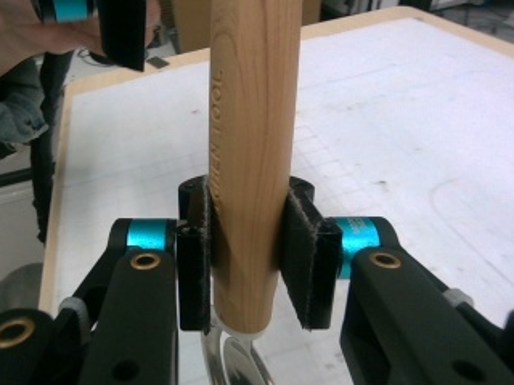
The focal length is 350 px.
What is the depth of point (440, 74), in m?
0.386
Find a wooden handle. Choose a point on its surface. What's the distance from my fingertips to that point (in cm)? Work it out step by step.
Where the fingertips would meet: at (235, 218), depth ~ 11.2 cm
Wooden handle: at (256, 24), depth ~ 7.8 cm
Ahead = object depth - fingertip depth = 7.8 - 11.2 = -3.4 cm
Right of the fingertips ~ 0.2 cm
Down from the fingertips ~ -4.6 cm
Straight-line distance = sqrt(ahead**2 + right**2 + down**2) = sqrt((-3.4)**2 + 0.2**2 + (-4.6)**2) = 5.7 cm
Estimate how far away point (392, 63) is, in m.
0.421
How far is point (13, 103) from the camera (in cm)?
27.1
